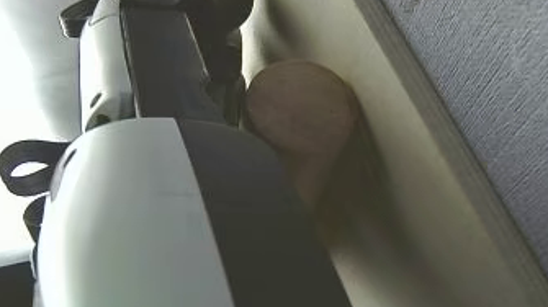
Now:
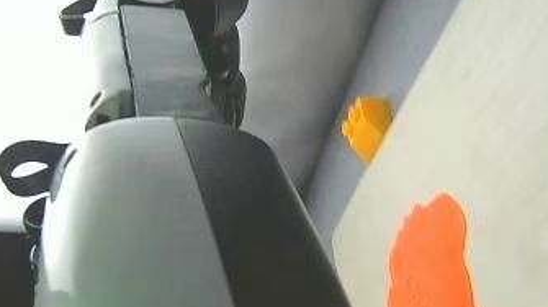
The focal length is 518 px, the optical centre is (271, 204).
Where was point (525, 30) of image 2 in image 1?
out of view
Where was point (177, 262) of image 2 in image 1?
moved
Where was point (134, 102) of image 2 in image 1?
on the gripper
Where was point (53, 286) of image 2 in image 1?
on the gripper
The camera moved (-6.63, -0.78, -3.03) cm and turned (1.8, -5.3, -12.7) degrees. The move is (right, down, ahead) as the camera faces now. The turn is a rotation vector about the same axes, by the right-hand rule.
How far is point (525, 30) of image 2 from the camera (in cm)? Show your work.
Same point in image 1: out of view, so can't triangulate
Estimated depth ≈ 18.9 cm
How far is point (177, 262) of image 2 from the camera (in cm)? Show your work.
Same point in image 1: it moved, so can't triangulate
Estimated depth ≈ 6.3 cm
